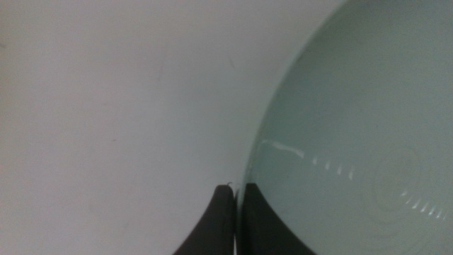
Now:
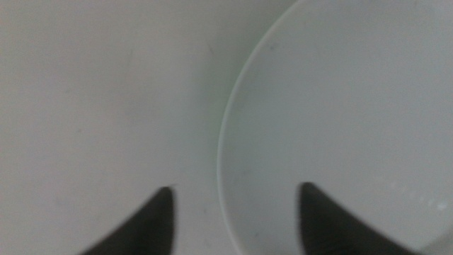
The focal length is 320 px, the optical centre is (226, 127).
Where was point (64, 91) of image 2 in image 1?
[110, 101]
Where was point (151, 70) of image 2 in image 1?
[186, 82]
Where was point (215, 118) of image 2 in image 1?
[243, 126]
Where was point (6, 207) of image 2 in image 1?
[55, 205]
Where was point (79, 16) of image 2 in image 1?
[124, 36]
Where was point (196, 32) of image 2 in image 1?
[226, 48]
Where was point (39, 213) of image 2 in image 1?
[84, 211]
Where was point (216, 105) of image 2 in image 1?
[243, 114]
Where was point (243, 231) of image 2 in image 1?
hidden
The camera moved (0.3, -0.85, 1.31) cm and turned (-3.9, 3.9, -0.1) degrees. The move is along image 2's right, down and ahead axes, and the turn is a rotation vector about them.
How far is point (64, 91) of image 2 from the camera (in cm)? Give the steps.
Same point in image 1: (110, 101)
Lens distortion: small
With the camera's turn undone = (110, 101) rotated by (3.9, -3.9, 0.1) degrees = (84, 78)
Shift in x = 84 - 64 = 20 px
Pixels from centre = 84 - 226 = -142 px
Depth = (focal length * move right - pixels from centre * move ahead) / shift = (320 * 0.3 - (-142) * 1.31) / 20 = (96 - (-186.02)) / 20 = 282.02 / 20 = 14.1 cm
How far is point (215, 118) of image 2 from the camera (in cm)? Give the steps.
Same point in image 1: (243, 126)
Lens distortion: small
With the camera's turn undone = (243, 126) rotated by (3.9, -3.9, 0.1) degrees = (221, 104)
Shift in y = 104 - 118 = -14 px
Pixels from centre = 104 - 127 = -23 px
Depth = (focal length * move down - pixels from centre * move ahead) / shift = (320 * (-0.85) - (-23) * 1.31) / (-14) = (-272 - (-30.13)) / (-14) = -241.87 / (-14) = 17.3 cm
